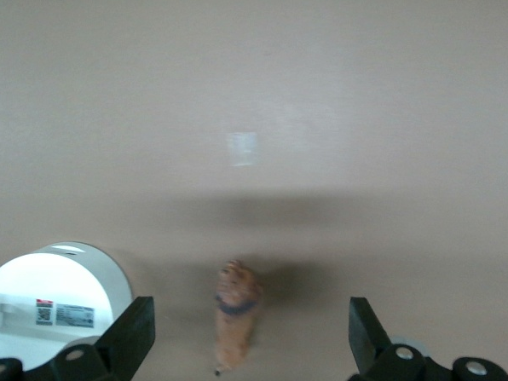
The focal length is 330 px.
- How far are you from the white disc stand @ (59,300)? Measure from the fingertips. (in cm) Round it.
- Approximately 22cm
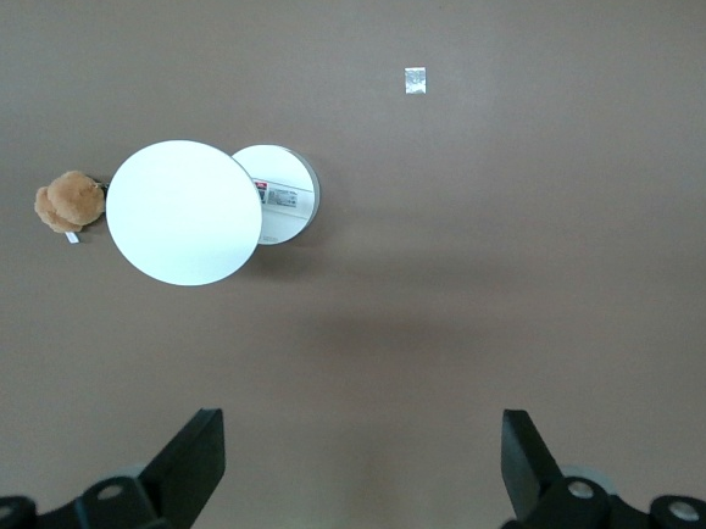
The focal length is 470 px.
- How far are you from the white round-disc stand @ (183,213)? Measure from the fingertips. (in cm) Round it.
- Approximately 27cm
